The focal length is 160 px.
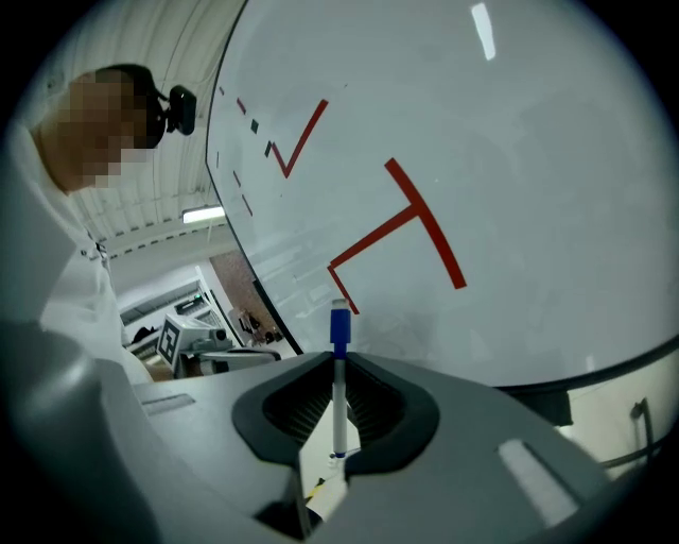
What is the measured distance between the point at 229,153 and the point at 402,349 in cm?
55.2

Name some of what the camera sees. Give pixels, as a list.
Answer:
- whiteboard marker (337, 381)

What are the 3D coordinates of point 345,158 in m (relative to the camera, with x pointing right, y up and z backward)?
(0.006, 0.110, -0.139)

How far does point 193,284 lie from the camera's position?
1.716 metres

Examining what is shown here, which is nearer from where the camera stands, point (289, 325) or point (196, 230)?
point (289, 325)

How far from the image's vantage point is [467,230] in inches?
3.89

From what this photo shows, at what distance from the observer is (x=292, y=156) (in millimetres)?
181

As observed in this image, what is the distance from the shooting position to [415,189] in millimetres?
113

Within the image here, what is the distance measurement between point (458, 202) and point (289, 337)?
0.555m

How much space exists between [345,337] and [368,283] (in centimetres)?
8.6

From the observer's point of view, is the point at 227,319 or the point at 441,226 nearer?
the point at 441,226

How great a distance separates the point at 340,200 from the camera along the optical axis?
165 millimetres

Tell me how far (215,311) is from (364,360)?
2.314 m

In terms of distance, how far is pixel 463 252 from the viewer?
0.107 m

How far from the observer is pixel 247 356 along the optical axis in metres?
0.163

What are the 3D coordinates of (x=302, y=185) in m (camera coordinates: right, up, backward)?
(-0.047, 0.111, -0.192)

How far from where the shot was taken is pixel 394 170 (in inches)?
4.59

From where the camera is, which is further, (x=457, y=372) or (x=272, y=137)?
(x=272, y=137)
